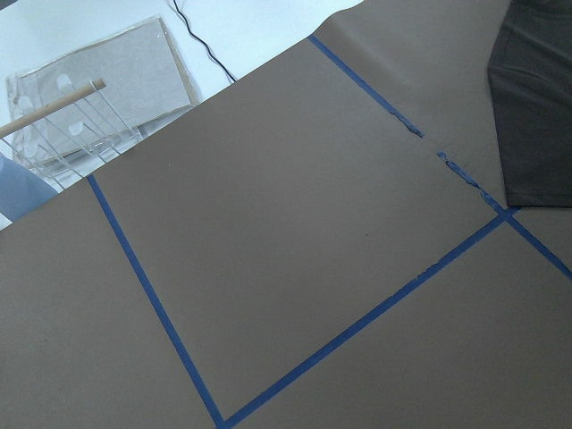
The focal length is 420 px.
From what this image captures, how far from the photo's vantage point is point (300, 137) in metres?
0.584

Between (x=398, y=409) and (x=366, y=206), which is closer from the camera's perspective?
(x=398, y=409)

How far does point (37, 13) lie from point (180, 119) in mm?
609

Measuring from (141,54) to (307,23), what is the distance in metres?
0.337

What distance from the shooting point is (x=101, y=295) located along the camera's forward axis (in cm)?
53.0

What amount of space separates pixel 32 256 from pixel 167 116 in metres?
0.331

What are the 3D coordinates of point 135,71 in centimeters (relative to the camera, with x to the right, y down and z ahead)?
(-29.8, -28.8, 81.9)

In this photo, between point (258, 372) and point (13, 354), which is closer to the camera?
point (258, 372)

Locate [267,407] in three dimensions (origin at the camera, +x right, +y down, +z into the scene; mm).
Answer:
(-20, 205, 446)

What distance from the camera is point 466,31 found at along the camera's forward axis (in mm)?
618

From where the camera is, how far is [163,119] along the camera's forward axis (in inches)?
29.90

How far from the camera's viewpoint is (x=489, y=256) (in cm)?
47.7

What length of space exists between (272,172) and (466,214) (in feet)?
0.825

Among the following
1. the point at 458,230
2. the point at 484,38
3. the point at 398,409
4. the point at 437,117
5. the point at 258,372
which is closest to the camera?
the point at 398,409

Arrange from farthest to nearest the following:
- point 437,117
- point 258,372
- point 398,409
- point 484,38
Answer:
point 484,38, point 437,117, point 258,372, point 398,409

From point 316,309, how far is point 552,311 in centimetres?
25.3

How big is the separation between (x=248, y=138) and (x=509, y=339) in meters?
0.410

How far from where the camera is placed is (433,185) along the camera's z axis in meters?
0.523

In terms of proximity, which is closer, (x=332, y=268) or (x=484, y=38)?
(x=332, y=268)

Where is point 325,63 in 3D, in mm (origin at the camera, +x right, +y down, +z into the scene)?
(60, -235, 633)

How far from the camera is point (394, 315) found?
0.465 m

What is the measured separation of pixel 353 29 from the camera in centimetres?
65.2

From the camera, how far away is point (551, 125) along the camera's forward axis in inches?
20.97
